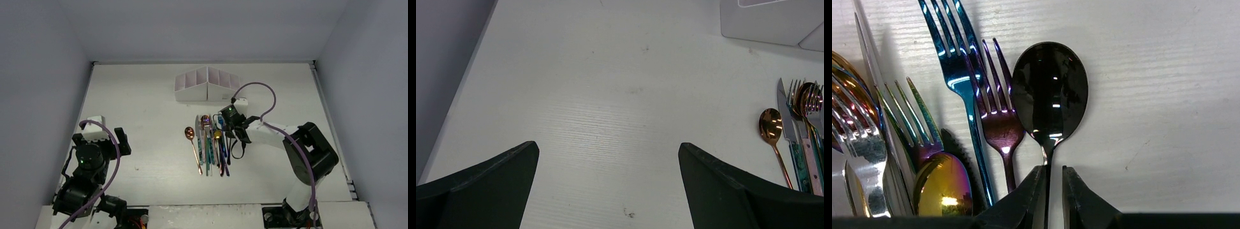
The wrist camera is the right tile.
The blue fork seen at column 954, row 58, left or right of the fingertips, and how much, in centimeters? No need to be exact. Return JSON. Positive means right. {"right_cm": -5}
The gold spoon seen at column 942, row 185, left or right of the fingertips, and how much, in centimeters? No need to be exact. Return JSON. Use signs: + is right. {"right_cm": -6}
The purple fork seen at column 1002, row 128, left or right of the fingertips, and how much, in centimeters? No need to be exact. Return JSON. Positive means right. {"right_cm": -3}
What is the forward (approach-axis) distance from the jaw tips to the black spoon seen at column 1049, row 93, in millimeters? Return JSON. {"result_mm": 25}
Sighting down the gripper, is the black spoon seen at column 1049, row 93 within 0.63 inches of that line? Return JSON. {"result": false}
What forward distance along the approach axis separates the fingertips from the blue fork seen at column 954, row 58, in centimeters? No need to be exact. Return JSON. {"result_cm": 4}
